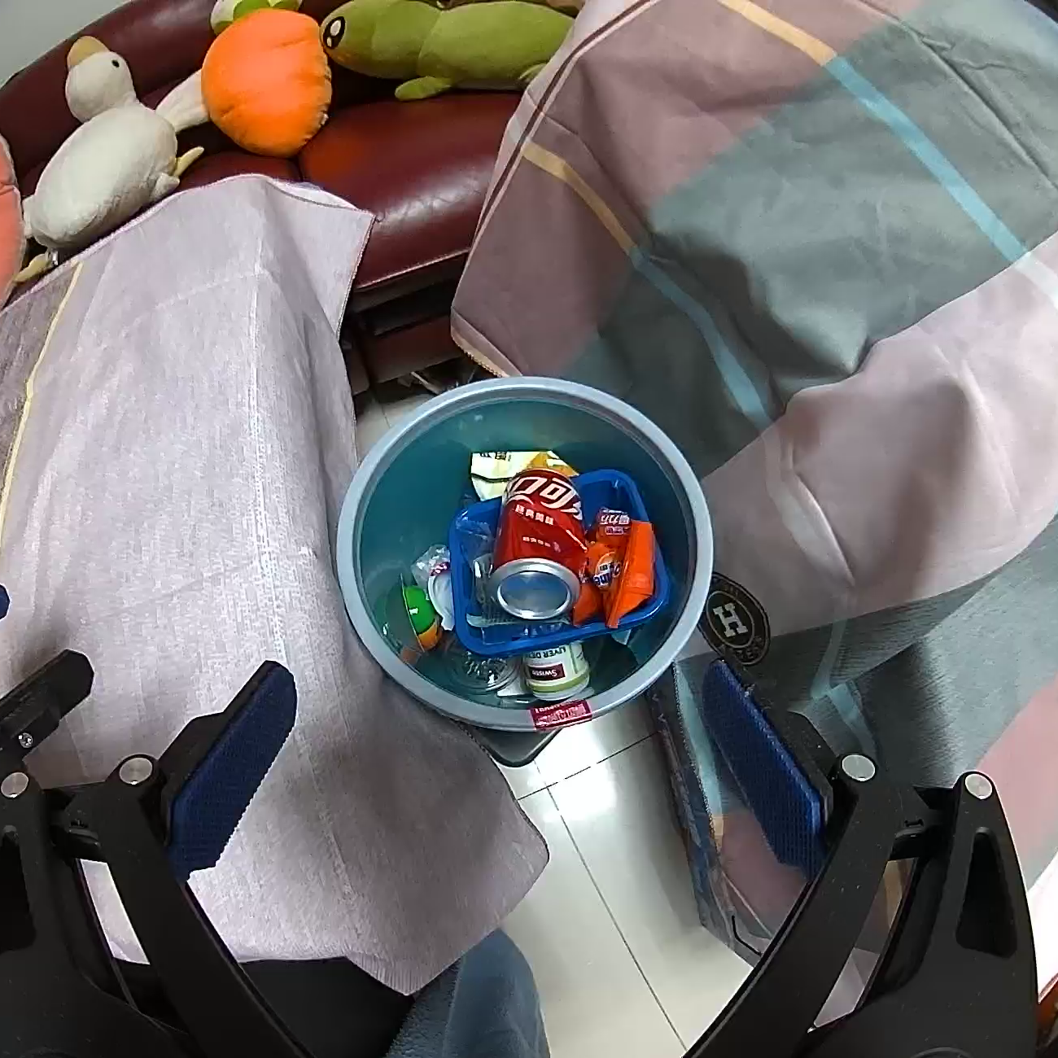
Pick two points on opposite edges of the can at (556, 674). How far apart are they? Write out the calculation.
Physical size ≈ 5.4 cm
Edge pixels: (526, 681), (588, 667)
Apparent size = √((588 - 526)² + (681 - 667)²) = 64 px
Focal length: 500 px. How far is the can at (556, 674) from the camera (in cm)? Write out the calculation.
Depth = focal length · physical size / apparent size = 500 · 5.4 / 64 = 42.2 cm
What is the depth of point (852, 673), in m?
0.208
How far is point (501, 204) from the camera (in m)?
0.359
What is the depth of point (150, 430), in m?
0.267
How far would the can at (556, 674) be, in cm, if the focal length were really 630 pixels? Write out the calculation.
Depth = focal length · physical size / apparent size = 630 · 5.4 / 64 = 53.2 cm
